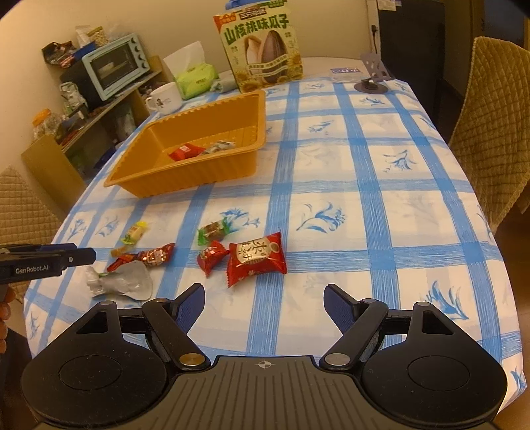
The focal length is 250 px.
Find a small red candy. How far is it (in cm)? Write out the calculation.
Pixel: (210, 256)
Opposite edges: (200, 268), (222, 245)
Apparent span = sqrt((222 - 200)**2 + (268 - 245)**2) = 32 px
Actual span ~ 3.7 cm
Depth = focal length * actual span / apparent span = 250 * 3.7 / 32 = 28.9 cm
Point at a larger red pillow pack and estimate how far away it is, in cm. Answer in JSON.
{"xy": [255, 258], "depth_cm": 23.9}
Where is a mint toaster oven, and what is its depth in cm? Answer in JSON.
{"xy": [114, 64], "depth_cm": 96.1}
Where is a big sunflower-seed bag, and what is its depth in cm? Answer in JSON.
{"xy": [261, 53], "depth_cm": 53.0}
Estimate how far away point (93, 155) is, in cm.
119.7
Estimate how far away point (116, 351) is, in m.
0.053
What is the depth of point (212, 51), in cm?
112.8
